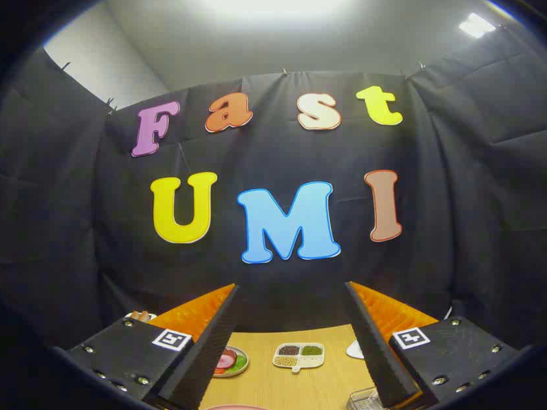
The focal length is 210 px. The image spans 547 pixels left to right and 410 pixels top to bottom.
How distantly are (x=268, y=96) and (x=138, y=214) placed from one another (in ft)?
2.38

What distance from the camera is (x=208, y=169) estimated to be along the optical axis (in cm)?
72.0

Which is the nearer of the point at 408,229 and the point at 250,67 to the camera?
the point at 408,229

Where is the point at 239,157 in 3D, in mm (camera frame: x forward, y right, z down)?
(726, -120, -190)

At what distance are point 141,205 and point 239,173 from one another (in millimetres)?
391

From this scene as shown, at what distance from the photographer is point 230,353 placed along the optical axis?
47.1 cm

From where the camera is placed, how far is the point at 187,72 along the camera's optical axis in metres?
1.44

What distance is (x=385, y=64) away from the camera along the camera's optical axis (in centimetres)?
123.4

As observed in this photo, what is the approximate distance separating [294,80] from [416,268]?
104.1 cm

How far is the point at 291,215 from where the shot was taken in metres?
0.69

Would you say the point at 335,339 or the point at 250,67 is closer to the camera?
the point at 335,339

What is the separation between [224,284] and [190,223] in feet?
0.85

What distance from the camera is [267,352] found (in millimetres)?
498

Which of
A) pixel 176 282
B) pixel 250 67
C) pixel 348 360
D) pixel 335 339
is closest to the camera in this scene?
pixel 348 360

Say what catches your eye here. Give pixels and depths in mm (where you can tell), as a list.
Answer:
- wooden table (322,387)
- small white divided dish (299,356): 461 mm
- wire cutlery holder (365,405)

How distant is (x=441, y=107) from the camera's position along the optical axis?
0.64 metres

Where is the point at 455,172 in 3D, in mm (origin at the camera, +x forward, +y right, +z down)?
(599, 698, -143)

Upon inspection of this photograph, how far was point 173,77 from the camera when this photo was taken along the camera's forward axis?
1479mm
